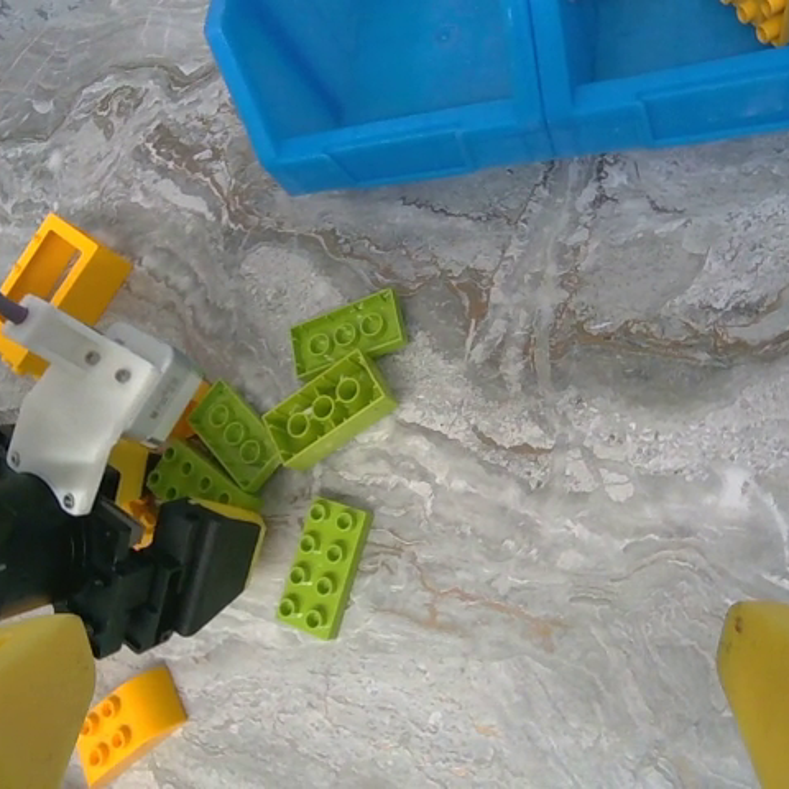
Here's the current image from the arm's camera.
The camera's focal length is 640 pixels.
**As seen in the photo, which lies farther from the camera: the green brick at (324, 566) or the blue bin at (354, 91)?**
the blue bin

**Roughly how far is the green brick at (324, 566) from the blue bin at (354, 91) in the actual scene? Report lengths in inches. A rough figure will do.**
11 inches

